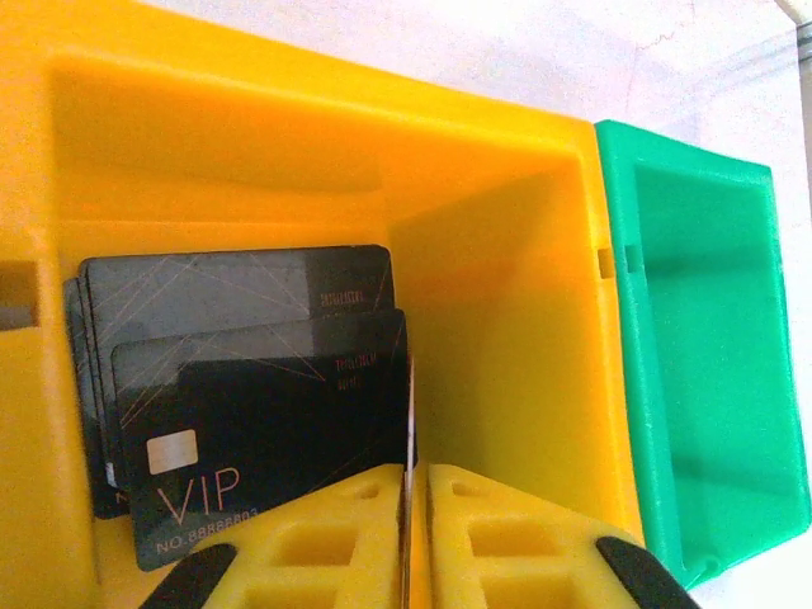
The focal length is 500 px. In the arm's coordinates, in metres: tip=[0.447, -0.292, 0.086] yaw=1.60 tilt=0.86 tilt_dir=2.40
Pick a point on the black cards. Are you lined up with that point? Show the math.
Black cards: at (255, 433)
Where the gripper would land if lowered vertically: (289, 453)
Error right in the picture ~ -0.009 m
Error up in the picture ~ 0.006 m
Picture right, in the arm's axes = (cos(yaw), sin(yaw)) = (cos(1.60), sin(1.60)) = (-0.029, 1.000)
Picture up, in the arm's axes = (-sin(yaw), cos(yaw)) = (-1.000, -0.029)
Move = error right * picture right + error up * picture up = -0.009 * (-0.029, 1.000) + 0.006 * (-1.000, -0.029) = (-0.006, -0.009) m
Target = tip + move = (0.447, -0.292) + (-0.006, -0.009) = (0.441, -0.301) m
Length of the move = sqrt((-0.006)**2 + (-0.009)**2) = 0.011 m
Lined up (within 0.02 m)? 0.011 < 0.02, so yes
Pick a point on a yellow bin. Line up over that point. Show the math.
Yellow bin: at (508, 254)
Where the gripper would land if lowered vertically: (289, 453)
Error right in the picture ~ 0.037 m
Error up in the picture ~ 0.051 m
Picture right, in the arm's axes = (cos(yaw), sin(yaw)) = (cos(1.60), sin(1.60)) = (-0.029, 1.000)
Picture up, in the arm's axes = (-sin(yaw), cos(yaw)) = (-1.000, -0.029)
Move = error right * picture right + error up * picture up = 0.037 * (-0.029, 1.000) + 0.051 * (-1.000, -0.029) = (-0.052, 0.036) m
Target = tip + move = (0.447, -0.292) + (-0.052, 0.036) = (0.395, -0.256) m
Length of the move = sqrt((-0.052)**2 + 0.036**2) = 0.063 m
Already lined up (within 0.02 m)? 0.063 >= 0.02, so no
